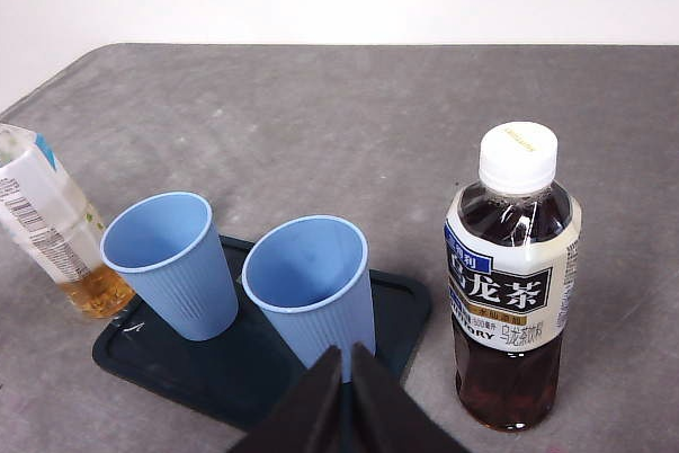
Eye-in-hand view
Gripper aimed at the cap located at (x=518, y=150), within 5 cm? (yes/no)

no

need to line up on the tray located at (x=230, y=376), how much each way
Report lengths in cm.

left by 8.8, down by 17.1

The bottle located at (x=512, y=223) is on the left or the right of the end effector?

right

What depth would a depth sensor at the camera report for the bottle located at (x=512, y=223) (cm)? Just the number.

20.8

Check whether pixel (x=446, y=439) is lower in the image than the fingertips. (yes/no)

yes

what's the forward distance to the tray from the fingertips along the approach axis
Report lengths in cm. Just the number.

22.6

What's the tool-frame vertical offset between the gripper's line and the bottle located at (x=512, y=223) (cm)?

up by 0.3

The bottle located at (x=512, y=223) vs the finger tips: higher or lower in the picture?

higher

